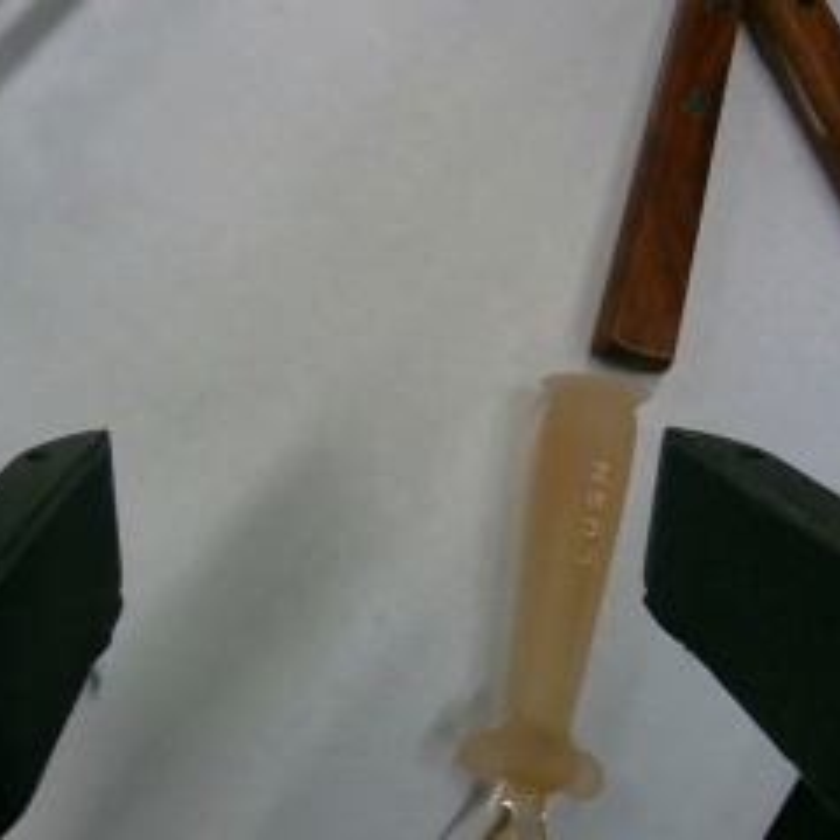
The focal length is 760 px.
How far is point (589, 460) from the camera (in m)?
0.144
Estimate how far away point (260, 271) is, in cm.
16.1
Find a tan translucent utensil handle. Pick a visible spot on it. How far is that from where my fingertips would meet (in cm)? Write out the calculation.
Where the fingertips would meet: pixel (390, 471), depth ~ 11.4 cm
Tan translucent utensil handle: pixel (523, 754), depth ~ 14.1 cm
Ahead = object depth - fingertip depth = 14.1 - 11.4 = 2.7 cm
Right of the fingertips ~ 2.7 cm
Down from the fingertips ~ 5.4 cm
Distance = sqrt(ahead**2 + right**2 + down**2) = sqrt(2.7**2 + 2.7**2 + 5.4**2) = 6.6 cm
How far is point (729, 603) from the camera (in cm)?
8.5
